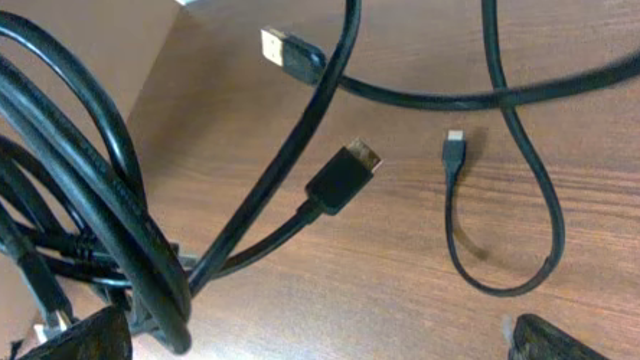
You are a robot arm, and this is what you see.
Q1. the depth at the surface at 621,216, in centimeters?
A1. 34.1 cm

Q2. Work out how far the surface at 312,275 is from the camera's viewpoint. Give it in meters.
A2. 0.505 m

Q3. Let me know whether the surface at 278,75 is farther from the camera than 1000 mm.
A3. no

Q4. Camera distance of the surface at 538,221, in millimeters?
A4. 378 mm

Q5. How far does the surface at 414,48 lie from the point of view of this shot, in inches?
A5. 21.4 in

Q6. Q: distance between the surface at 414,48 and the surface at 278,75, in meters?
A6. 0.234 m

